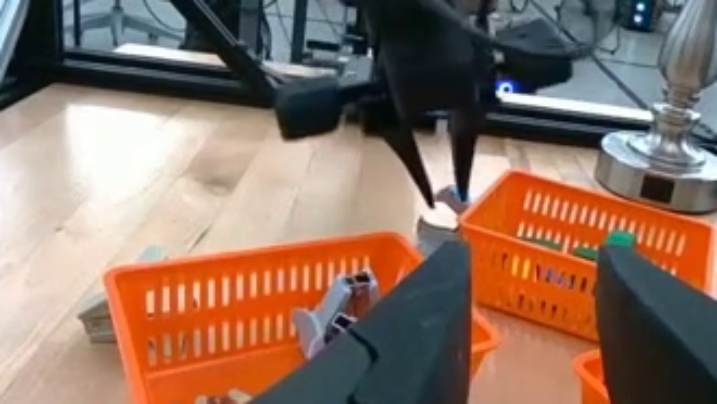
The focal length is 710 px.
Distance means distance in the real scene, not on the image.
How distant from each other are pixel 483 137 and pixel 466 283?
667 millimetres

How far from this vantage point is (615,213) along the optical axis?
1.561 ft

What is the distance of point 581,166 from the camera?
69.4 centimetres

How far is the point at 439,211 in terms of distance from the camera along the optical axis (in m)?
0.561

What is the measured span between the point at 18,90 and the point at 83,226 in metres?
0.285

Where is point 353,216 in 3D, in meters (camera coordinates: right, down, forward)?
(-0.002, 0.010, 0.546)

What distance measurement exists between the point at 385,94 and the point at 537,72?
0.098m

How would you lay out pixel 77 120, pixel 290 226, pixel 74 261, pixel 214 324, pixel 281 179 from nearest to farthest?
pixel 214 324, pixel 74 261, pixel 290 226, pixel 281 179, pixel 77 120

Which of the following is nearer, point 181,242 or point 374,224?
point 181,242

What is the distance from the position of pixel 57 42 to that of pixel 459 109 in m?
0.504

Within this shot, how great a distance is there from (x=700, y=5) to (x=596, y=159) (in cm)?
19.5

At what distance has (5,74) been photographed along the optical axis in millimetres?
734

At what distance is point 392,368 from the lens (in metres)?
0.067

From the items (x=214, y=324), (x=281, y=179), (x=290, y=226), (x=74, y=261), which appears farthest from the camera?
(x=281, y=179)

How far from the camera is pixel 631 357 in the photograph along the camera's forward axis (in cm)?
8.5

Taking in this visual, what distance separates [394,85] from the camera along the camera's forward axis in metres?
0.402

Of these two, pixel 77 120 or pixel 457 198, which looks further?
pixel 77 120

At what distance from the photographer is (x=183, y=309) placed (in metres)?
0.358

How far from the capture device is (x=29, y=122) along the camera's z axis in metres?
0.656

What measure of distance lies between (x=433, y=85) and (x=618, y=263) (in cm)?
31.4

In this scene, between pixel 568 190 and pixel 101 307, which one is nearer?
pixel 101 307

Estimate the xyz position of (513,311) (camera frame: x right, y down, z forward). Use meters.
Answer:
(0.097, 0.068, 0.435)

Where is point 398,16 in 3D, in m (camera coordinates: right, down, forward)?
(0.022, -0.101, 0.379)
